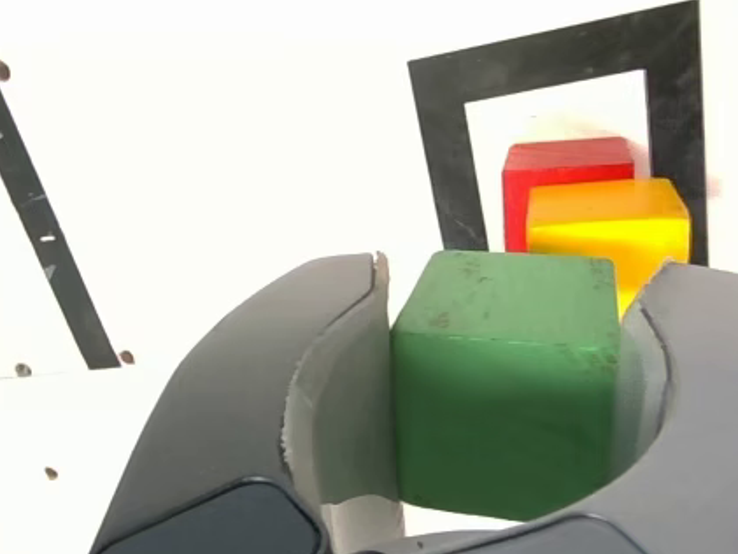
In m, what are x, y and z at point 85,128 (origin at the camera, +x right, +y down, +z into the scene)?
(-0.118, -0.061, 0.292)

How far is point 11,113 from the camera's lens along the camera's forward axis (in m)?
0.298

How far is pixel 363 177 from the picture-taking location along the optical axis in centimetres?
26.9

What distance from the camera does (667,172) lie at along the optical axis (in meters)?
0.240

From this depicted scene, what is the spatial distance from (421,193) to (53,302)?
18.9 centimetres

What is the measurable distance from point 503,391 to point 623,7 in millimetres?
168

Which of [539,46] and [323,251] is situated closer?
[539,46]

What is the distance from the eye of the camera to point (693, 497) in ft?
0.197

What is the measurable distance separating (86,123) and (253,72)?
0.259 feet

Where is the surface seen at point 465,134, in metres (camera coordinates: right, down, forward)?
(0.035, -0.052, 0.253)

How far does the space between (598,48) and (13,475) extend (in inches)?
14.72

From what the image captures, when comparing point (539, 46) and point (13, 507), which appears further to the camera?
point (13, 507)

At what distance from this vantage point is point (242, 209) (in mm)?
288

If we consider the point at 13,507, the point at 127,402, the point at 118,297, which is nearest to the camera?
the point at 118,297

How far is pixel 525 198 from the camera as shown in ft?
0.708

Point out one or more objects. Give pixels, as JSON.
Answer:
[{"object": "green cube", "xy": [505, 404]}]

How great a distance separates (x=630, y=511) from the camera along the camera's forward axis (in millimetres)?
59

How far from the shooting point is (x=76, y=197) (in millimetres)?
306
